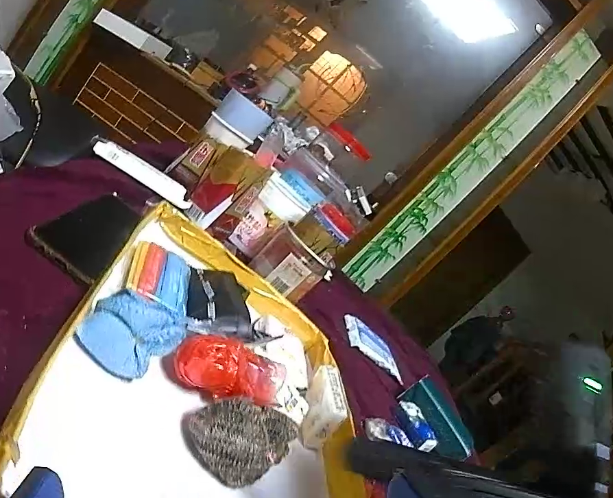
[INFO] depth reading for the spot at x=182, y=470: 0.7 ft
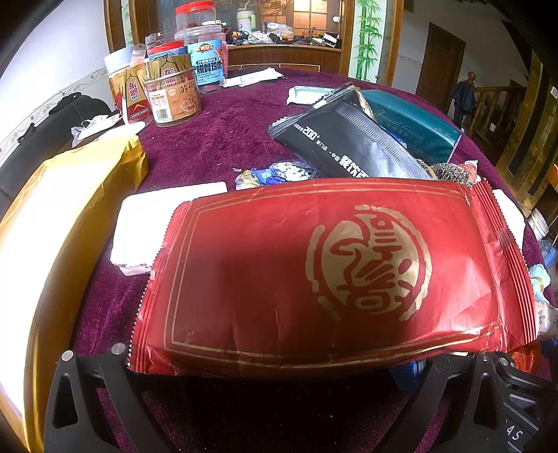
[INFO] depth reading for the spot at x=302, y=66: 2.7 ft
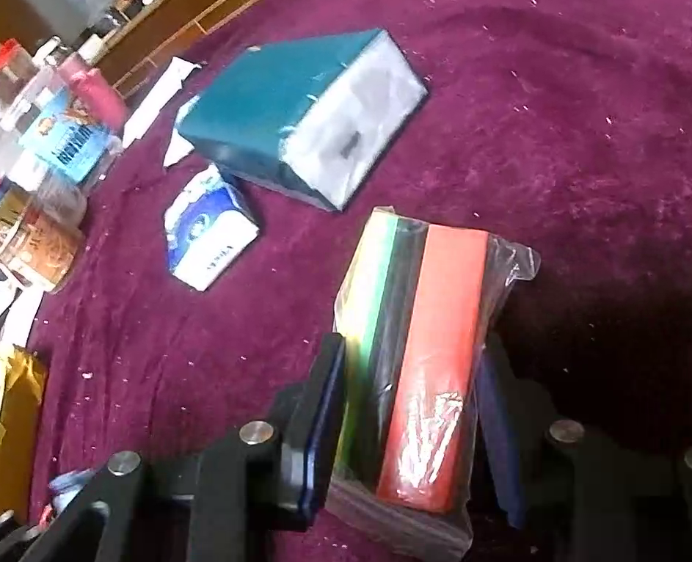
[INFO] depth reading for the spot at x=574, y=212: 0.5 ft
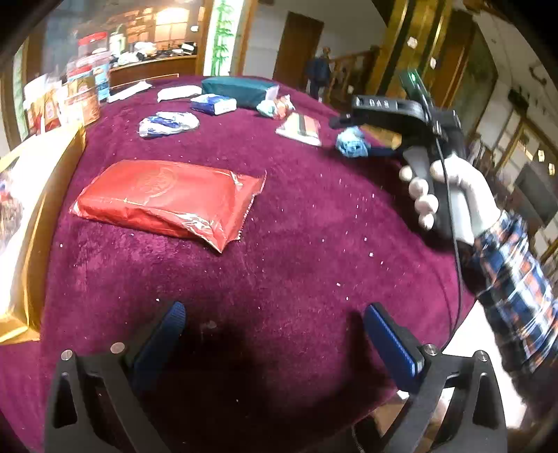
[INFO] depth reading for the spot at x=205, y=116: 1.0 ft
